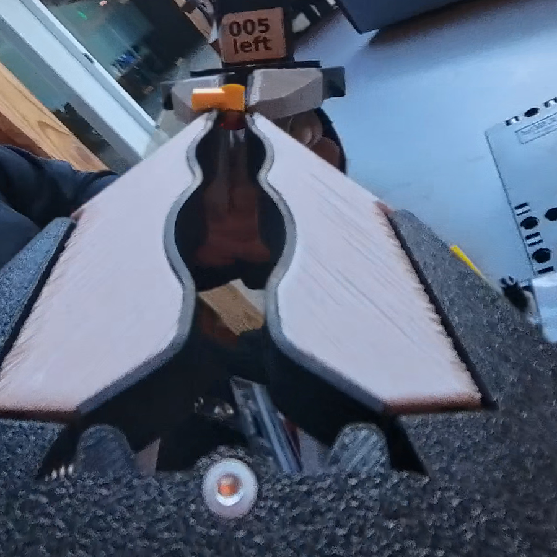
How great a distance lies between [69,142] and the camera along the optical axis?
92.4cm

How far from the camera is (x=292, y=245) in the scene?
9.0 cm

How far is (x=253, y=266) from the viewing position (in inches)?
11.92

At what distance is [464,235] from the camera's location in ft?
0.774

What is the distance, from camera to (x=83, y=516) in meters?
0.054

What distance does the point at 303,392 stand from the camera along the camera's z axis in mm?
76

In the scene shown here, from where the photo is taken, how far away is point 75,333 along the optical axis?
74 mm

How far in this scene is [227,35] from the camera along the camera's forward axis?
270 millimetres

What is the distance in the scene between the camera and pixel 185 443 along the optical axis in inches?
9.67
